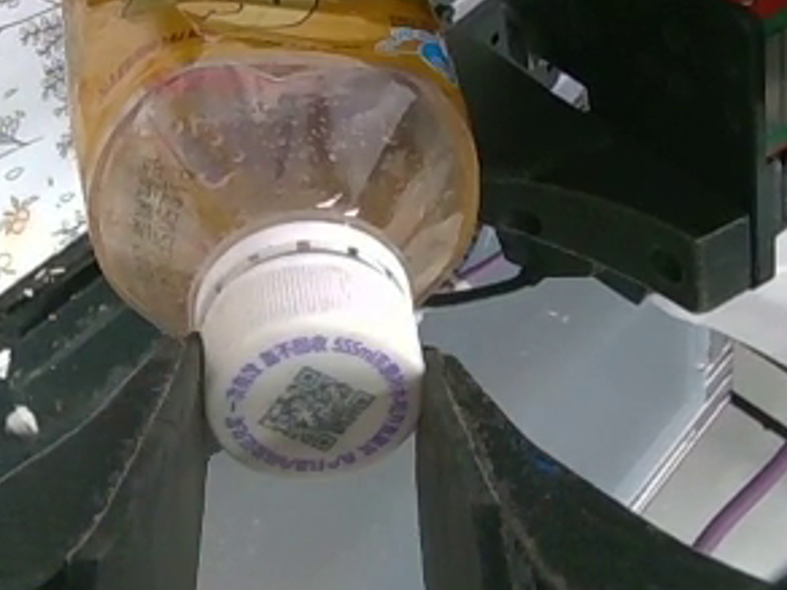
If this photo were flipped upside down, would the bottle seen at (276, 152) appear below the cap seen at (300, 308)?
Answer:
Yes.
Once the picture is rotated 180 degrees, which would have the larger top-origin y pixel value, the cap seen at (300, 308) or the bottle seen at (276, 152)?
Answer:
The bottle.
